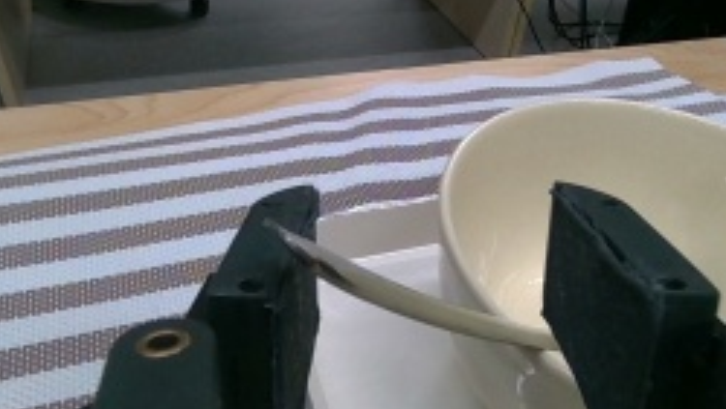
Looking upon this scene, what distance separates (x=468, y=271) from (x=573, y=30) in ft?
5.437

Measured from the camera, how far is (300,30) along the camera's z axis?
1.714 meters

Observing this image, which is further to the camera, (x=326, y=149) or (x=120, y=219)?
(x=326, y=149)

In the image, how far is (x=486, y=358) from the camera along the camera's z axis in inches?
5.56

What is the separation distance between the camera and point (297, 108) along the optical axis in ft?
1.047

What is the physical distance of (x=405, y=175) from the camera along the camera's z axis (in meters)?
0.270

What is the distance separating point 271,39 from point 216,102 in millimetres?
1387

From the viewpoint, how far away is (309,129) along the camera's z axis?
0.297 metres

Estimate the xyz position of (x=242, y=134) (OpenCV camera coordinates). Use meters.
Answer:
(-0.056, -0.032, 0.292)

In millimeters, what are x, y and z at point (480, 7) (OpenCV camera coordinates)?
(315, -529, 1677)

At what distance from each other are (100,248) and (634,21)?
4.349 feet

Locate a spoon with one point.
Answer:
[408,300]

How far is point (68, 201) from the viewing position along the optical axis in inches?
9.55

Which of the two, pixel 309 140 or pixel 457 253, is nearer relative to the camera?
pixel 457 253

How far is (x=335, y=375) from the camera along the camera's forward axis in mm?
192

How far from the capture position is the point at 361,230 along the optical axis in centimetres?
22.7
